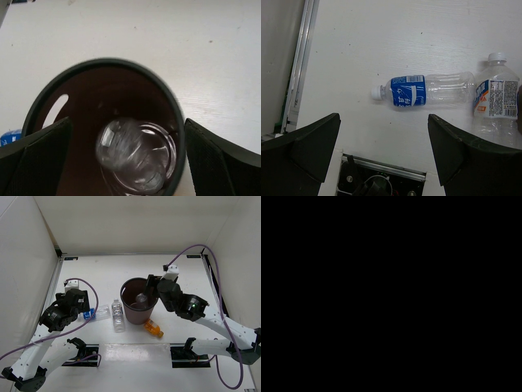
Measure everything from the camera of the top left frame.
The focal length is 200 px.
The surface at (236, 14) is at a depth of 0.50 m.
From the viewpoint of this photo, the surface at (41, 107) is 0.26 m away.
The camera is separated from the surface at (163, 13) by 0.56 m.
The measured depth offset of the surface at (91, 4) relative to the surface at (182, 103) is 0.19 m.
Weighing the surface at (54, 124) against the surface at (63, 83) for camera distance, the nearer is the surface at (54, 124).
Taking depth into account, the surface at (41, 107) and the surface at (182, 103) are 0.30 m apart.
